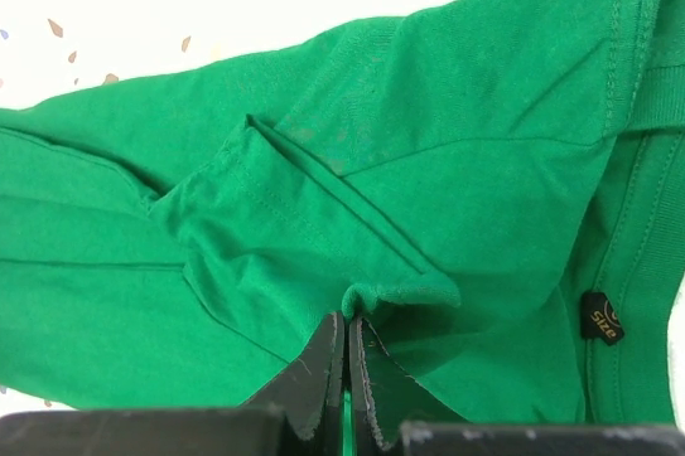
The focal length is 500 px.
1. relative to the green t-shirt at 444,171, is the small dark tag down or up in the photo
down
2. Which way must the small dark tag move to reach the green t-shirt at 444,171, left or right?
left
